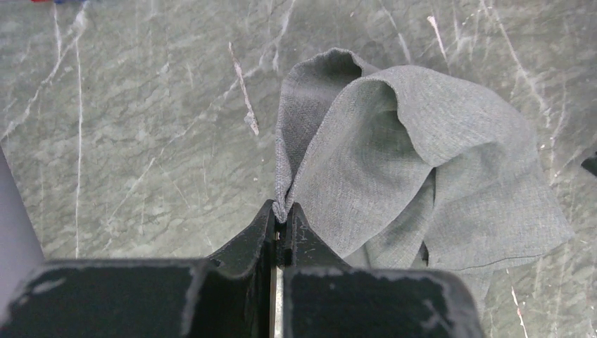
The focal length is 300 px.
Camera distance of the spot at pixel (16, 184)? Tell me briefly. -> Looks like 34.0 cm.
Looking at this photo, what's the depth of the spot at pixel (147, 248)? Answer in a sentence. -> That's 34.7 cm.
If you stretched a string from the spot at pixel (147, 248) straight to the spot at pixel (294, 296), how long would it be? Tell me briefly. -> Roughly 36.7 cm in a straight line.
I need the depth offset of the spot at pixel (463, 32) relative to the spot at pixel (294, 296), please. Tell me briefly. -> Around 30.3 cm deeper.
